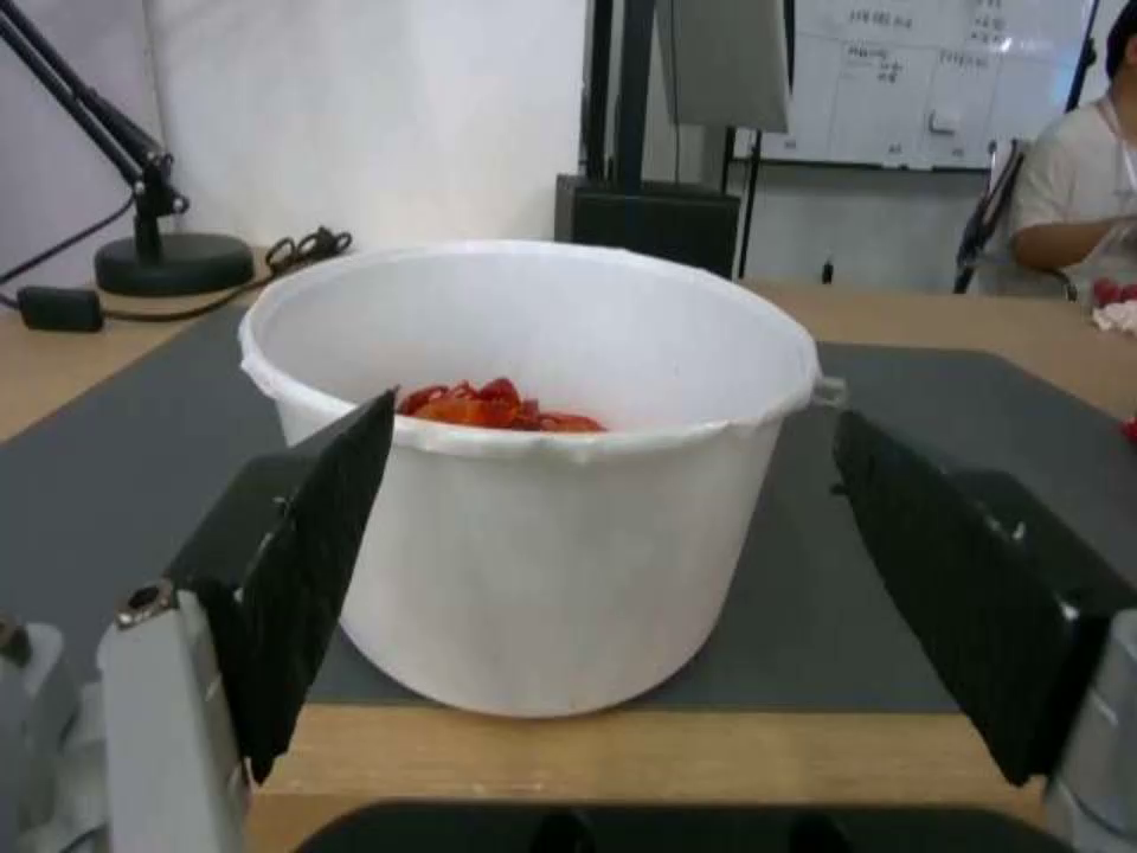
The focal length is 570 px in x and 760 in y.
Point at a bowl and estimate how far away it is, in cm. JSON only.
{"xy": [534, 523], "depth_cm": 17.1}
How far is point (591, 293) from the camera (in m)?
0.353
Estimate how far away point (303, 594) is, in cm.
9.1
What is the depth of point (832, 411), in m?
0.441
